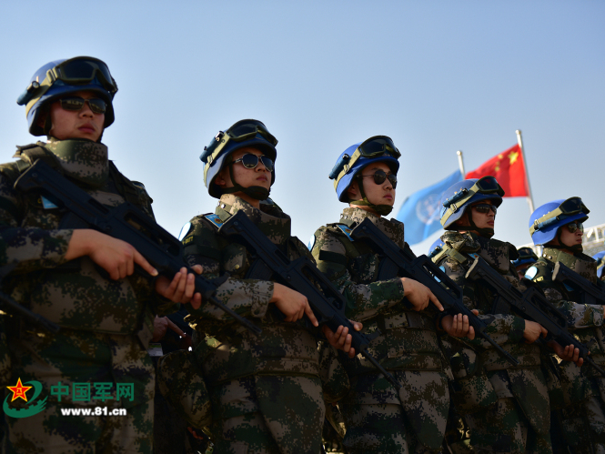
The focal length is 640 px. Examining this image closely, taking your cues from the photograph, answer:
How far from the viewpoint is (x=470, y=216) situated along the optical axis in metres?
7.52

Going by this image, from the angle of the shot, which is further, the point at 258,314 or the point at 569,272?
the point at 569,272

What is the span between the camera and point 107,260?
3597 mm

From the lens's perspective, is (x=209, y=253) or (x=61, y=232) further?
(x=209, y=253)

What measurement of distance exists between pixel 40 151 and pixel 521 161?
18.1 metres

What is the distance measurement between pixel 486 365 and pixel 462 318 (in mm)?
1124

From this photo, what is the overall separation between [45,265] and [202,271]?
108cm

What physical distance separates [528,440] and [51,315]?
5.24 meters

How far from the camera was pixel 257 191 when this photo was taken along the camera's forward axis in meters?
5.18

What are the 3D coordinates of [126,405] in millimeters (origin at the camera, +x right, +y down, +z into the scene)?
(-999, 1009, 3586)

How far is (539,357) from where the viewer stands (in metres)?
7.30

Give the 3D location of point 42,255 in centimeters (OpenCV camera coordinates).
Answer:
(-140, 15, 341)

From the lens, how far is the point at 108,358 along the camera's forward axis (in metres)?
3.65

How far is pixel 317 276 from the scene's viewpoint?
5045 mm

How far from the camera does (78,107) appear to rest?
4.20 m

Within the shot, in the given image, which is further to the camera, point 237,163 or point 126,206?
point 237,163

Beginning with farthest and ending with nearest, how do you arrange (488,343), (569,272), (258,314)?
1. (569,272)
2. (488,343)
3. (258,314)

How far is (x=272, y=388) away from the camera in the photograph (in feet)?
14.3

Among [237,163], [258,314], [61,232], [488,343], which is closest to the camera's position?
[61,232]

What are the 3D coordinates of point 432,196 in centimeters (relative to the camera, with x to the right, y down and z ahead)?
(431, -100, 2115)

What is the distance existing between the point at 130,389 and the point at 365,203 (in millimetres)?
3269

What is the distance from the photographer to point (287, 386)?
442cm

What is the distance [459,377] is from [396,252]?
1.58 m
